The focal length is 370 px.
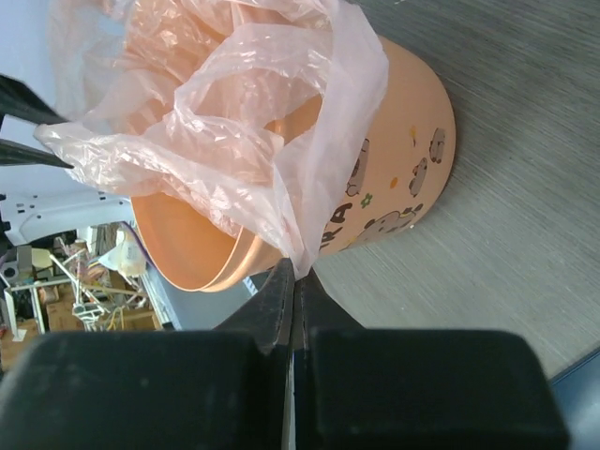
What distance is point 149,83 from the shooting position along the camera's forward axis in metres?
0.30

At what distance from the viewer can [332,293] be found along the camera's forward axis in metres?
0.51

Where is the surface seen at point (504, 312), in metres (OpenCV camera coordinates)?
(0.189, 0.082, 0.338)

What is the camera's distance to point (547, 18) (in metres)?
0.29

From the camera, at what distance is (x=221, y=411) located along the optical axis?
33 millimetres

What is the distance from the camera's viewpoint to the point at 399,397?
3.1cm

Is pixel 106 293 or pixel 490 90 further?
pixel 106 293

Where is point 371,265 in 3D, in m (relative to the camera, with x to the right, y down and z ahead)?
(0.086, 0.051, 0.452)

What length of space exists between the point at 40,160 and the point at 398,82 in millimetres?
283

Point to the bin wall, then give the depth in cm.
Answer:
[394,187], 29.2 cm

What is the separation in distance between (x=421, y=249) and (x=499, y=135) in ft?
0.45

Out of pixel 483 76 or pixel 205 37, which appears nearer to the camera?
pixel 205 37

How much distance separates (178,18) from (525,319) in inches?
15.21

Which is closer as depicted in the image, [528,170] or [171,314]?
[528,170]

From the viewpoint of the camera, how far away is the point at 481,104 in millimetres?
335

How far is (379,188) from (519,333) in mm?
195

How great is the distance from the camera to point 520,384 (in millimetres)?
31

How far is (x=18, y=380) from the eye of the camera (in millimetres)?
32
